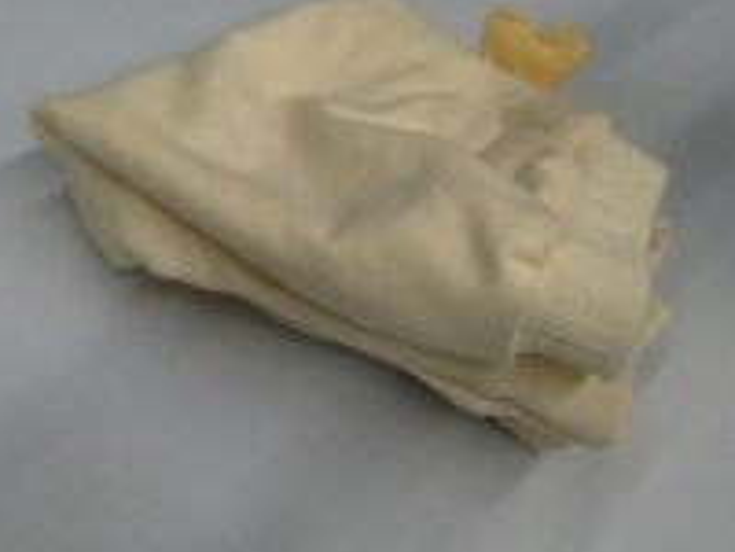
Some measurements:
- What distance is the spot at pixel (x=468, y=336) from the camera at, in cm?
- 20.7 centimetres
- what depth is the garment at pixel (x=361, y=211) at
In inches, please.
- 8.6 inches
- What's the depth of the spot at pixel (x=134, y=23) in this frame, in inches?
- 13.5 inches
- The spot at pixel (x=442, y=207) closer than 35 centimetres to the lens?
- Yes
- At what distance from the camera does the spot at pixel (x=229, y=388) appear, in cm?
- 24.6 centimetres
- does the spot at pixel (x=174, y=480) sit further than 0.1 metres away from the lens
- Yes
